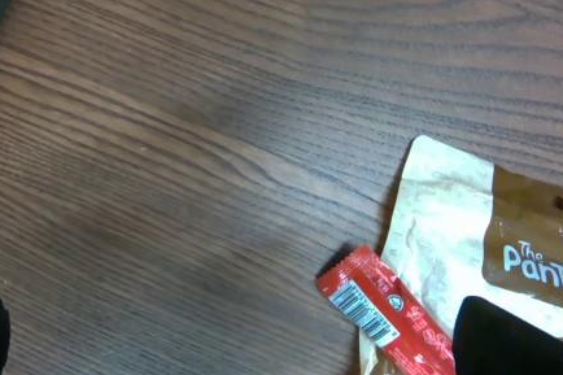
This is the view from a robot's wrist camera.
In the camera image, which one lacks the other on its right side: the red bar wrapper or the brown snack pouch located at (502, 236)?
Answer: The brown snack pouch.
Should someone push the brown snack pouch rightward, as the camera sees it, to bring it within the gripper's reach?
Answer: No.
